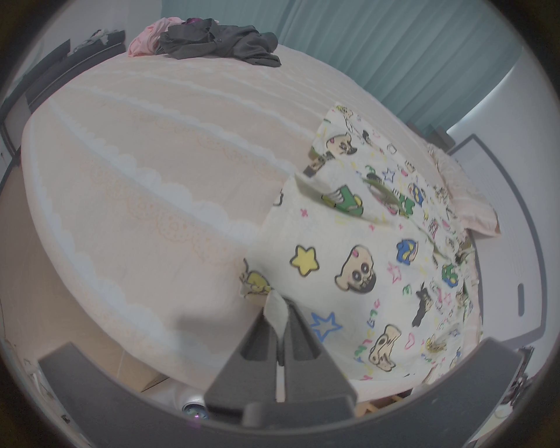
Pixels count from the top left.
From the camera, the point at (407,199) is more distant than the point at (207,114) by 0.069 m.
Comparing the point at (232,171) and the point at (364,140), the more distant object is the point at (364,140).
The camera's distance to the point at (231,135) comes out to 0.130 m.
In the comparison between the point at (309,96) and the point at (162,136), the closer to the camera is the point at (162,136).
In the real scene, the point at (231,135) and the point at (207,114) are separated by 0.045 m, point to point.
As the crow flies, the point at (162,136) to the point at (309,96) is 0.278 m.
